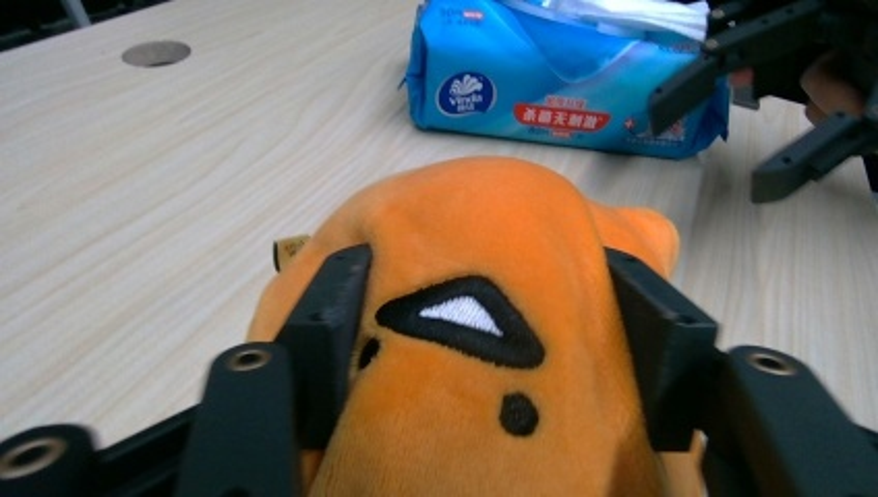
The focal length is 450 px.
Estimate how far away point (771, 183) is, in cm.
17.7
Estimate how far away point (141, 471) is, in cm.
6.1
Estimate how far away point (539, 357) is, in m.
0.08
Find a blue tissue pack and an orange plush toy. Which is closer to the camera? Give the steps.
Blue tissue pack: at (520, 75), depth ≈ 27.0 cm
Orange plush toy: at (491, 411), depth ≈ 7.2 cm
Compare the depths: 7.2 < 27.0
Closer to the camera: orange plush toy
